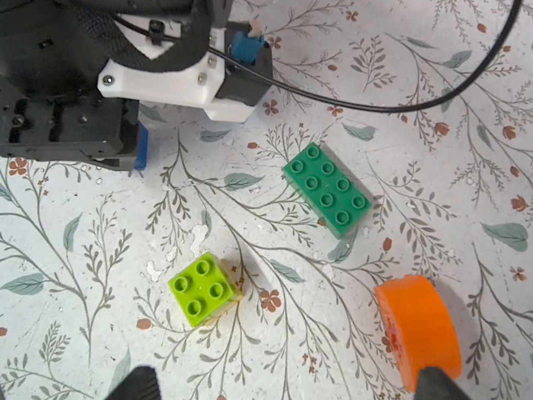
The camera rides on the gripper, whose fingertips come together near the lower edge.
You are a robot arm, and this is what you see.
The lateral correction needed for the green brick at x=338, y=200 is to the right.
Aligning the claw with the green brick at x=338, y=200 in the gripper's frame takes 4 cm right and 4 cm down.
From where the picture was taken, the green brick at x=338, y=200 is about 26 cm away.
